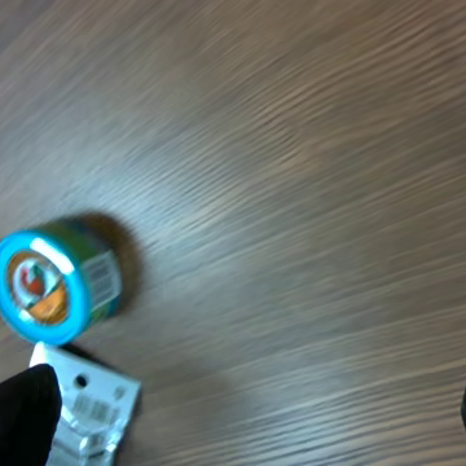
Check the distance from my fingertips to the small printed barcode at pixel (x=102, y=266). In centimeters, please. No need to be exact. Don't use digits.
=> eighteen centimetres
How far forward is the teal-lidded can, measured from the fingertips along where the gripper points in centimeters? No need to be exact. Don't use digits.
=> fourteen centimetres
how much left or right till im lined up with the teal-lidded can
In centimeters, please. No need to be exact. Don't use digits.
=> twelve centimetres left
